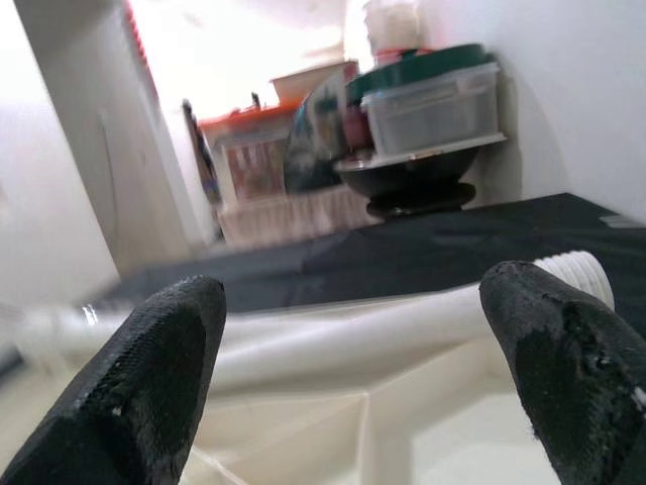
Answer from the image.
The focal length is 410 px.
Q: What's the camera depth reading for the point at (379,20)?
A: 141.2 cm.
Q: how far away is the point at (519,283) from the camera in this shot
A: 8.7 cm.
Q: If I'm looking through this camera, how far away is the point at (240,470)?
A: 23.2 cm.
